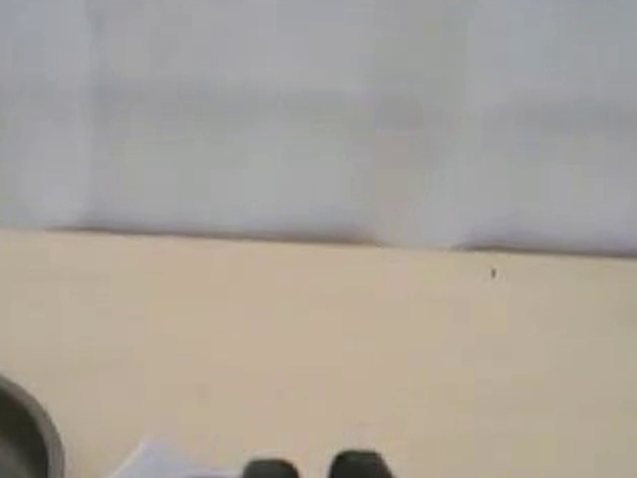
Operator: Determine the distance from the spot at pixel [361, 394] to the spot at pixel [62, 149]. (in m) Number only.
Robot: 0.249
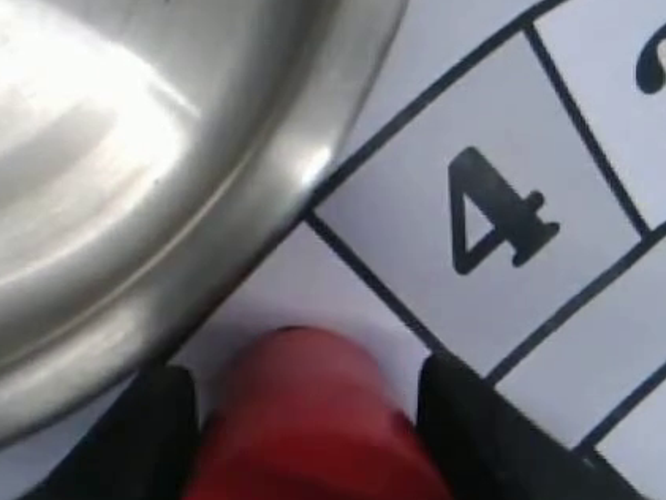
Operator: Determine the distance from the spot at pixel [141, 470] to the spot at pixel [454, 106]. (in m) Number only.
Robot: 0.084
